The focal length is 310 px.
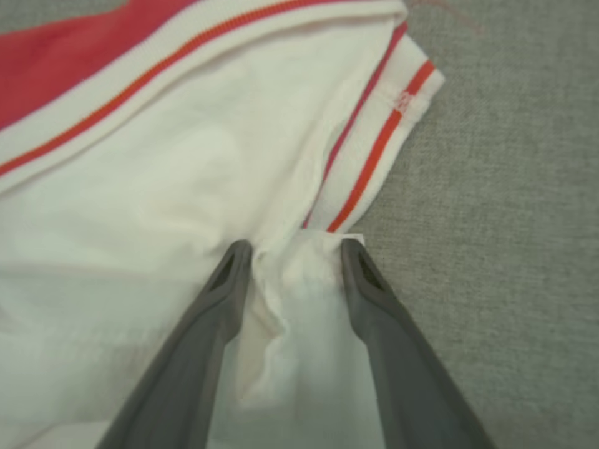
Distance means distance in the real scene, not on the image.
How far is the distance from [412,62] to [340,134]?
0.033 meters

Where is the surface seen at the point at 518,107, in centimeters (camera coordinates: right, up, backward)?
(6.9, 3.7, -9.8)

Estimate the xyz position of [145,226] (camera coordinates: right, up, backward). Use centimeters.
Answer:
(-4.9, -0.1, -9.6)

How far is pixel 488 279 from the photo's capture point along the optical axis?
9.3cm

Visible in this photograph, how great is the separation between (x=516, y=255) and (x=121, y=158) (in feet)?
0.414

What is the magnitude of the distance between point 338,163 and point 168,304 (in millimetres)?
70

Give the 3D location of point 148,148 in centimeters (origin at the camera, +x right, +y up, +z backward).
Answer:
(-4.9, 2.5, -9.8)

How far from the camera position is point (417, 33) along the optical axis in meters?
0.104

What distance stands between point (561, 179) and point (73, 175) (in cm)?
15.4

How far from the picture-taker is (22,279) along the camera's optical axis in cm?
9.5

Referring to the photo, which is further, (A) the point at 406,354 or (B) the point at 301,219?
(B) the point at 301,219

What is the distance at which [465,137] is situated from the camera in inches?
3.87

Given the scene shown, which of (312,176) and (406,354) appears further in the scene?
(312,176)

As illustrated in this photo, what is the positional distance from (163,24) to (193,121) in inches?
1.28

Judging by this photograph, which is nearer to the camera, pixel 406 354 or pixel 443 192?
pixel 406 354

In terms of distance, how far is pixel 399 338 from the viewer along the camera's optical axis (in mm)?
73

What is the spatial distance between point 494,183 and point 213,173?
0.087 meters

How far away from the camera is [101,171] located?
9.7 cm

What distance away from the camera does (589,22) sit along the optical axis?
0.333 ft

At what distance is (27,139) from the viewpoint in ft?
0.312

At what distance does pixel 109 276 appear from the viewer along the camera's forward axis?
9.6 centimetres
